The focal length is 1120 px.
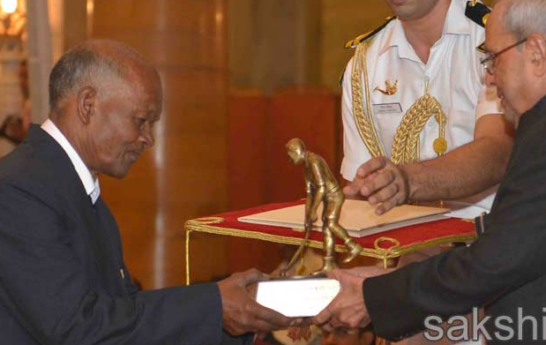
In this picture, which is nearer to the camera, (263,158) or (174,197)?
(174,197)

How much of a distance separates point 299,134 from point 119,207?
10.2 feet

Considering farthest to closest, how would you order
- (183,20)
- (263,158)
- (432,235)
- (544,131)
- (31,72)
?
(263,158) → (183,20) → (31,72) → (432,235) → (544,131)

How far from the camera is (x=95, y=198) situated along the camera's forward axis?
351 centimetres

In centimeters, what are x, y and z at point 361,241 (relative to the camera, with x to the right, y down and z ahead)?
(28, 22, 350)

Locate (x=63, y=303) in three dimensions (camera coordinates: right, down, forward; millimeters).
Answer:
(-568, 354, 3067)

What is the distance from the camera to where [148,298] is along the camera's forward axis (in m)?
3.28

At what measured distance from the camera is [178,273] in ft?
30.2

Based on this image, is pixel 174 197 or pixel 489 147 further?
pixel 174 197

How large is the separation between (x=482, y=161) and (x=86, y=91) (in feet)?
4.33

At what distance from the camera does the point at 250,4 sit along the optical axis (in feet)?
47.4

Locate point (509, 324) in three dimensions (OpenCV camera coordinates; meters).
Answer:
(0.63, 0.40, 2.96)

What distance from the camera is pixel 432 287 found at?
3.07 meters

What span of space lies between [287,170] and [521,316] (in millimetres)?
9070

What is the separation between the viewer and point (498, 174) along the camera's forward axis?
3717 millimetres

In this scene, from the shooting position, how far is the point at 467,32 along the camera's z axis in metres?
3.99

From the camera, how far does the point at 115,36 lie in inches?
351

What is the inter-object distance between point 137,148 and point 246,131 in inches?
338

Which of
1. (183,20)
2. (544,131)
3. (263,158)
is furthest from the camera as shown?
(263,158)

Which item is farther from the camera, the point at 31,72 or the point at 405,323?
the point at 31,72

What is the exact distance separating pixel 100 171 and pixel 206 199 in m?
5.70

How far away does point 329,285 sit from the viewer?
3.43 meters

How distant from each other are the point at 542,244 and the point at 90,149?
4.45ft
